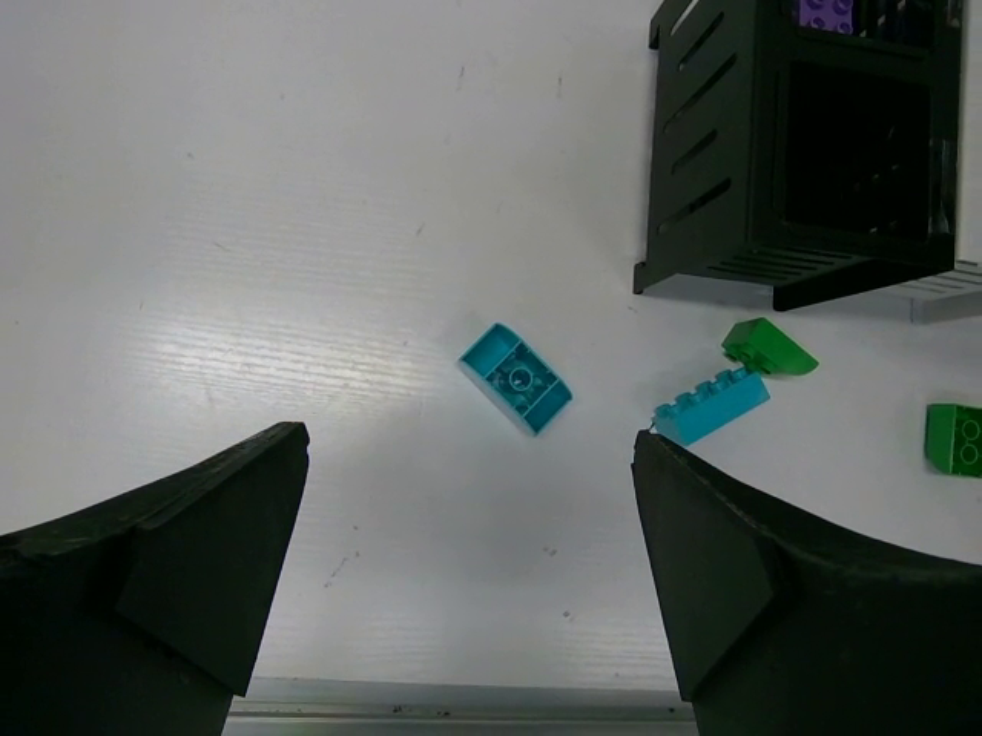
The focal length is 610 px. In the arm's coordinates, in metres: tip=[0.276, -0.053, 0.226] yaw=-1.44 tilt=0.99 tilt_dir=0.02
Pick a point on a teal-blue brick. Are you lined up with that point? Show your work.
Teal-blue brick: pixel (516, 377)
Where the gripper would land if lowered straight down: (420, 436)
Gap right in the picture ≈ 0.052 m
Gap up in the picture ≈ 0.034 m
Picture right, in the arm's axes = (cos(yaw), sin(yaw)) = (cos(-1.44), sin(-1.44)) = (0.130, -0.991)
Picture up, in the arm's axes = (-sin(yaw), cos(yaw)) = (0.991, 0.130)
Move = gap right · picture right + gap up · picture up = 0.052 · (0.130, -0.991) + 0.034 · (0.991, 0.130) = (0.040, -0.047) m
Goal = tip + move = (0.276, -0.053) + (0.040, -0.047) = (0.316, -0.100) m
Distance to move = √(0.040² + (-0.047)²) = 0.062 m
Lined up (within 0.02 m)? 0.062 ≥ 0.02, so no
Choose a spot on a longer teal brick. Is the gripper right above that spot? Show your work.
Longer teal brick: pixel (711, 407)
Where the gripper would land if lowered straight down: (420, 436)
Gap right in the picture ≈ 0.170 m
Gap up in the picture ≈ 0.019 m
Picture right, in the arm's axes = (cos(yaw), sin(yaw)) = (cos(-1.44), sin(-1.44)) = (0.130, -0.991)
Picture up, in the arm's axes = (-sin(yaw), cos(yaw)) = (0.991, 0.130)
Move = gap right · picture right + gap up · picture up = 0.170 · (0.130, -0.991) + 0.019 · (0.991, 0.130) = (0.041, -0.166) m
Goal = tip + move = (0.276, -0.053) + (0.041, -0.166) = (0.317, -0.219) m
Distance to move = √(0.041² + (-0.166)²) = 0.171 m
Lined up (within 0.02 m)? 0.171 ≥ 0.02, so no
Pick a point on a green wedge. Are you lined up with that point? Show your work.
Green wedge: pixel (769, 348)
Where the gripper would land if lowered straight down: (420, 436)
Gap right in the picture ≈ 0.209 m
Gap up in the picture ≈ 0.055 m
Picture right, in the arm's axes = (cos(yaw), sin(yaw)) = (cos(-1.44), sin(-1.44)) = (0.130, -0.991)
Picture up, in the arm's axes = (-sin(yaw), cos(yaw)) = (0.991, 0.130)
Move = gap right · picture right + gap up · picture up = 0.209 · (0.130, -0.991) + 0.055 · (0.991, 0.130) = (0.082, -0.200) m
Goal = tip + move = (0.276, -0.053) + (0.082, -0.200) = (0.358, -0.253) m
Distance to move = √(0.082² + (-0.200)²) = 0.216 m
Lined up (within 0.02 m)? 0.216 ≥ 0.02, so no
